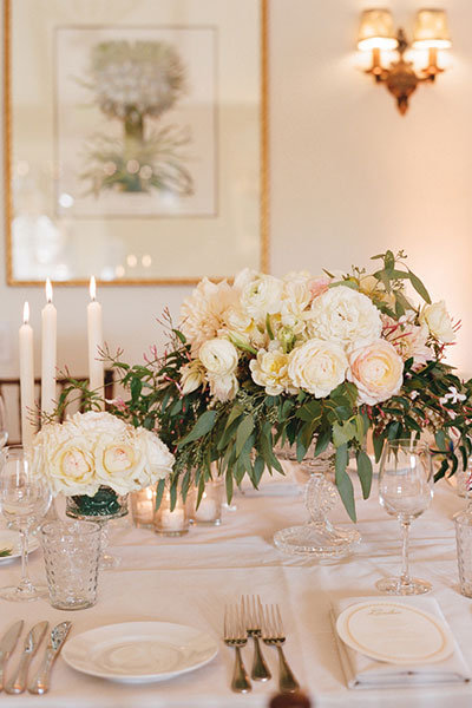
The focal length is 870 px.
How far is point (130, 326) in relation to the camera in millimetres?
3482

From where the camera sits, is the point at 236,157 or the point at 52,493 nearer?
the point at 52,493

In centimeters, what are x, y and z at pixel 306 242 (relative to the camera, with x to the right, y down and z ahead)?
(28, -45, 351)

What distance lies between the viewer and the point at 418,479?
1.32 metres

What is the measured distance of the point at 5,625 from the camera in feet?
3.94

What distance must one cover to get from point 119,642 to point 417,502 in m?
0.50

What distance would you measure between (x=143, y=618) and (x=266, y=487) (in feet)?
2.53

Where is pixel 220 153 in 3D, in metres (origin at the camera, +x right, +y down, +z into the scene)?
(-0.06, -0.79, 3.44)

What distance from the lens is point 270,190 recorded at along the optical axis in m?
3.47

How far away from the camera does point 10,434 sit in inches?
136

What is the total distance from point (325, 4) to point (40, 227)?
4.68 ft

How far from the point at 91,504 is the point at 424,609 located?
57 centimetres

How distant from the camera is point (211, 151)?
3434 millimetres

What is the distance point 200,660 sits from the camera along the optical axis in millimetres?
1059

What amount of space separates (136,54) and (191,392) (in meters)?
2.27

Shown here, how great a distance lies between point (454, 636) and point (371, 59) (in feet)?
9.08

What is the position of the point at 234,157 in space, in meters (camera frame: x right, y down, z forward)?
(-0.01, -0.78, 3.44)

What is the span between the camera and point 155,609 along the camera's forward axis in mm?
1268

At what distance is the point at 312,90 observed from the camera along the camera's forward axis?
3453 millimetres

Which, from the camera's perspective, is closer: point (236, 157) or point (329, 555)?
point (329, 555)

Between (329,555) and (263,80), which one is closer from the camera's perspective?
(329,555)
